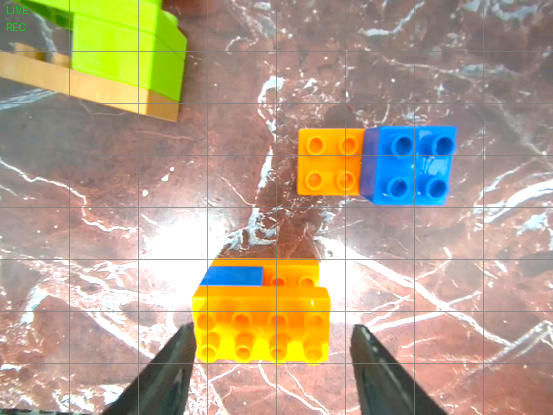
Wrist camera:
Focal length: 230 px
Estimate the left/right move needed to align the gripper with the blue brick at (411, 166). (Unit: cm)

Right by 6.0 cm.

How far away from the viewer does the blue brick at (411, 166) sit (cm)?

Approx. 10.1 cm.

